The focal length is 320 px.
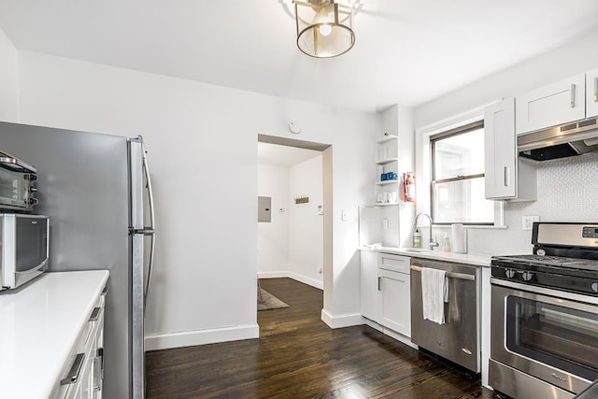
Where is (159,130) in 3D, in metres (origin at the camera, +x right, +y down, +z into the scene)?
(-1.31, -0.65, 2.96)

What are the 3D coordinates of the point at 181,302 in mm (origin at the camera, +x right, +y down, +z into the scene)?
(-1098, 962, 2959)

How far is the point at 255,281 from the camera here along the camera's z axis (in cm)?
326

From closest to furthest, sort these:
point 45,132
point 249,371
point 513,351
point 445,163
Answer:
point 45,132, point 513,351, point 249,371, point 445,163

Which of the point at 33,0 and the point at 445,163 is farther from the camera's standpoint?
the point at 445,163

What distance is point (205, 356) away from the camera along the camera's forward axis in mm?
2742

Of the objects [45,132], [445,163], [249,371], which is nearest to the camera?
[45,132]

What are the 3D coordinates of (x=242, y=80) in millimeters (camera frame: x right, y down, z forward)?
(-554, -1163, 3098)

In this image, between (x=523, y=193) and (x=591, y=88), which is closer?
(x=591, y=88)

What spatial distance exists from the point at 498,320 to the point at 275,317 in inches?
96.4

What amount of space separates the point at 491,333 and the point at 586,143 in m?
1.47

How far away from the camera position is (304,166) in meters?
6.47

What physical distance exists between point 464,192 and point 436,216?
0.42 metres

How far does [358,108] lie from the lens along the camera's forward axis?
3.85m

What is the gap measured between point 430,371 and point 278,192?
498 centimetres

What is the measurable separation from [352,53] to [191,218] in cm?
207

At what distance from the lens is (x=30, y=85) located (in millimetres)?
2576

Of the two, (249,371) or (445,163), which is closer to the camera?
(249,371)

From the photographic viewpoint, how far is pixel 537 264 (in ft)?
6.46

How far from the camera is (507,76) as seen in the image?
282 centimetres

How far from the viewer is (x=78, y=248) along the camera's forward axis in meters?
1.79

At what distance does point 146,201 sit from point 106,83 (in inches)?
43.2

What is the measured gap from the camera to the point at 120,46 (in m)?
2.49
